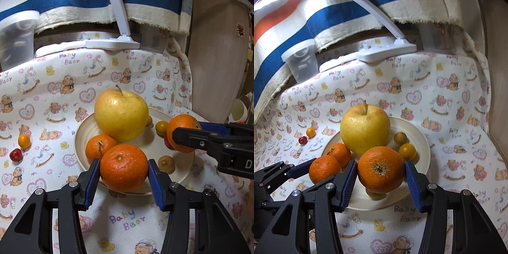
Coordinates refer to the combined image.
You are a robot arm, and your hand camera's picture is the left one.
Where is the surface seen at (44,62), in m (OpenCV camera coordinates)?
(-0.141, -0.113, 0.150)

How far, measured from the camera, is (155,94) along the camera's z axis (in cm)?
30.9

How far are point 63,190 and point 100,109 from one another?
12.0 centimetres

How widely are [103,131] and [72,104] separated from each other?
107 mm

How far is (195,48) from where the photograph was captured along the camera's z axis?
28.0 cm

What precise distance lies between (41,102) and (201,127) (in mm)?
264

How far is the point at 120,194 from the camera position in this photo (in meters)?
0.14

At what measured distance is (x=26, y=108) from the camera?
16.7 centimetres

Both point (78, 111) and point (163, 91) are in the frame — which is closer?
point (78, 111)

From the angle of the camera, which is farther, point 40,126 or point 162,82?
point 162,82

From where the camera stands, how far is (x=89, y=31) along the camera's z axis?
0.786 feet

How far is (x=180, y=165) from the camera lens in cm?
16.4

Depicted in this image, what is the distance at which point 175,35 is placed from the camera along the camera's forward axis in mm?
303

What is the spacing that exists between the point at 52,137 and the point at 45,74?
0.393 ft

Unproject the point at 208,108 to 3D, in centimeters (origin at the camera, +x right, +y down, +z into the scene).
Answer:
(26.5, -6.0, 32.3)

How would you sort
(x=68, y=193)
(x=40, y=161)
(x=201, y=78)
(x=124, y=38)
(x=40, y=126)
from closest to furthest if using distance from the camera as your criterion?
(x=68, y=193) → (x=40, y=161) → (x=40, y=126) → (x=124, y=38) → (x=201, y=78)

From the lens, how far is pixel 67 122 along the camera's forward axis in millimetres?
226

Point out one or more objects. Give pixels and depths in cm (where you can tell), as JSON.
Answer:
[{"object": "kumquat", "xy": [24, 141], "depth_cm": 15.5}, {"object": "yellow apple", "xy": [121, 115], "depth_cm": 15.7}, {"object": "bear-print tabletop", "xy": [45, 98], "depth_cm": 18.3}, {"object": "orange", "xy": [124, 168], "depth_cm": 9.8}, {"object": "small mandarin", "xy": [100, 148], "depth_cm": 14.3}, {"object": "red fruit", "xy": [16, 155]}]
